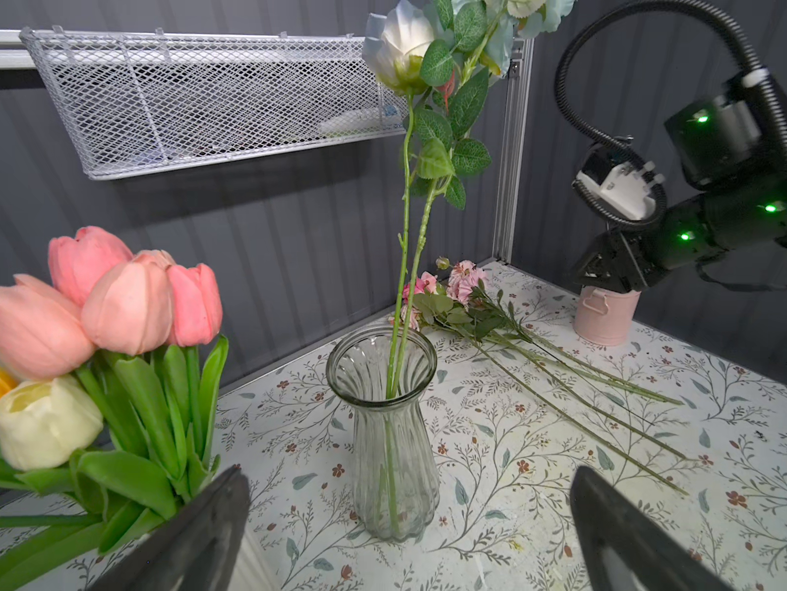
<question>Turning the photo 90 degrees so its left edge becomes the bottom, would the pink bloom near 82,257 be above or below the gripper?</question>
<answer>below</answer>
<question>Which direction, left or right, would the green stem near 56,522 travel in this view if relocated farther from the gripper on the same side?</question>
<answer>left</answer>
